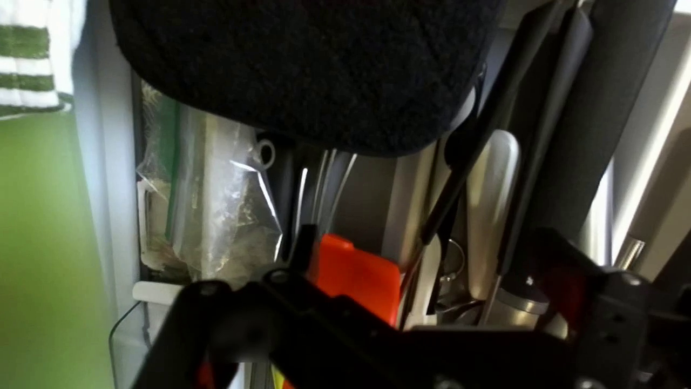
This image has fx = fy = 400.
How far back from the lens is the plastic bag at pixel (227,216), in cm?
about 21.7 centimeters
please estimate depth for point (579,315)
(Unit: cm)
about 12.8 centimeters
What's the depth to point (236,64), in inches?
about 6.3 inches
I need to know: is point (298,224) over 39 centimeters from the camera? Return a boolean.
false
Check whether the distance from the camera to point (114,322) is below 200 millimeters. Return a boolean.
false
